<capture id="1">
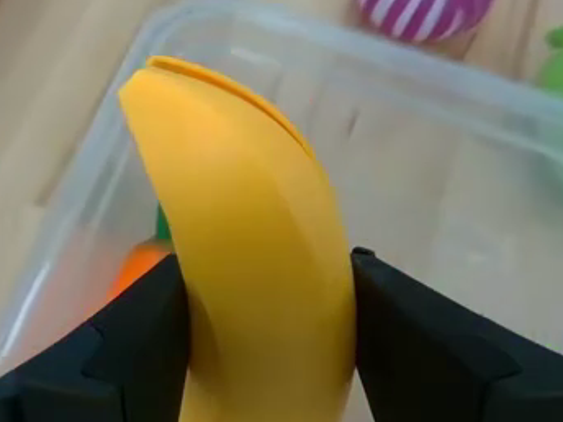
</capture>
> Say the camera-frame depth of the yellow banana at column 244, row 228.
0.079 m
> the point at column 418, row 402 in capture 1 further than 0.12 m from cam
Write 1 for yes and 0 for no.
0
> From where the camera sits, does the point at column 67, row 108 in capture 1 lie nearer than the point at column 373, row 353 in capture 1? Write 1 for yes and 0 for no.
0
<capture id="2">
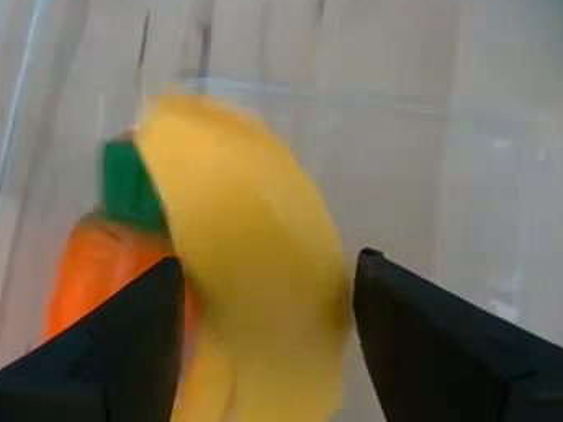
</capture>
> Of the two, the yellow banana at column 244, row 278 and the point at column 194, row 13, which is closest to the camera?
the yellow banana at column 244, row 278
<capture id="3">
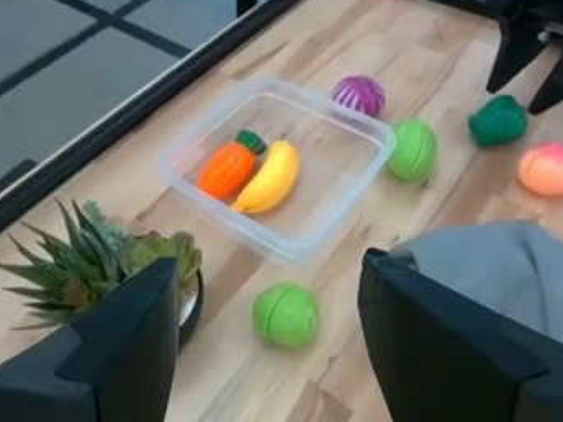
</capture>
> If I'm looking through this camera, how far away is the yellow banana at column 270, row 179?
0.503 m
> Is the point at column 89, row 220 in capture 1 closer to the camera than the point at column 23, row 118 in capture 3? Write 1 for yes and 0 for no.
1
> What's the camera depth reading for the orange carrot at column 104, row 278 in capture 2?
0.122 m
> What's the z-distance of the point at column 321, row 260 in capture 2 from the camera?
0.084 m
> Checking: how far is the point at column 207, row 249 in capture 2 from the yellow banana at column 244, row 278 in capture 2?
0.007 m
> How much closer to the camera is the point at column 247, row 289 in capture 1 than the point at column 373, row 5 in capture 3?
0.670 m
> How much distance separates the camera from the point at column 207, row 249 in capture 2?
0.079 m
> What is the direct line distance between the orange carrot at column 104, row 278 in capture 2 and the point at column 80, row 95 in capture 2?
0.074 m
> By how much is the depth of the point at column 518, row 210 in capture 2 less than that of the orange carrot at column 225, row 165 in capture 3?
0.336 m
